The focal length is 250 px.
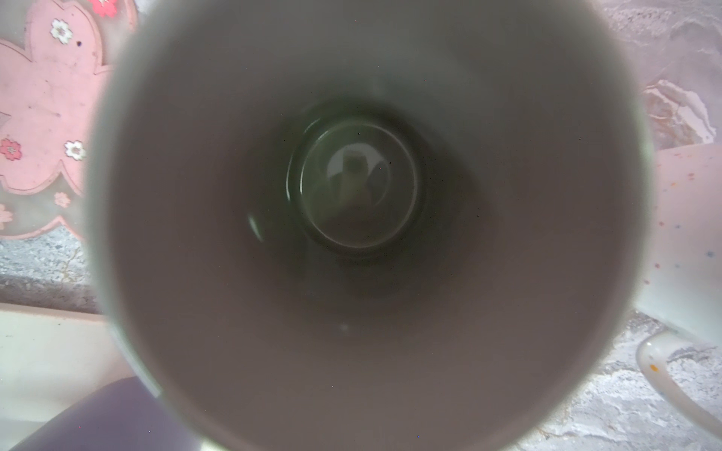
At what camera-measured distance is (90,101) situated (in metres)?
0.138

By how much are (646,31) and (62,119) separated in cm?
35.3

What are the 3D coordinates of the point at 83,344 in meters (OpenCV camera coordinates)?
(-0.169, 0.070, 0.153)

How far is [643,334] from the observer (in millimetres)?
193

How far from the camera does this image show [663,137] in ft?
0.570

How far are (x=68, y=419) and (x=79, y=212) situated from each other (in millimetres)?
102

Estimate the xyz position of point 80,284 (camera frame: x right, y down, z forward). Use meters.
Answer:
(-0.169, 0.036, 0.151)

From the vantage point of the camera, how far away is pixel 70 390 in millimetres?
156

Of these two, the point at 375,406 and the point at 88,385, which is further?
the point at 88,385

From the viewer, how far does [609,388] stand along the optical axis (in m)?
0.197

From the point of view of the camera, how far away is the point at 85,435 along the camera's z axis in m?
0.121

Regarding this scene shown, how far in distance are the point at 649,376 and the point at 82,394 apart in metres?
0.328

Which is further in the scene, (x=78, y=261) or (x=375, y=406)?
(x=78, y=261)

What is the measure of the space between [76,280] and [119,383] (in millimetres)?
64

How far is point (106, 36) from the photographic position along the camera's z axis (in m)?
0.135

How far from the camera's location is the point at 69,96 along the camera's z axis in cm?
13.7

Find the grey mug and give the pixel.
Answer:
[359,218]
